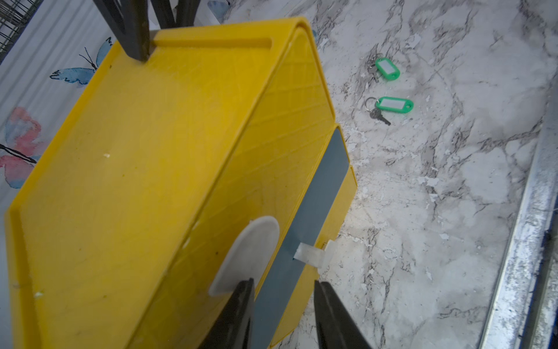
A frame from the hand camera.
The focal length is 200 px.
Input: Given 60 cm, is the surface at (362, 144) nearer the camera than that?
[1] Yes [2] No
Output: 1
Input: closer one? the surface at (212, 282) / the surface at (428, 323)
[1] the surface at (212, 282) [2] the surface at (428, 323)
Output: 1
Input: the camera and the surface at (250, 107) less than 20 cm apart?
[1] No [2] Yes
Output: 2
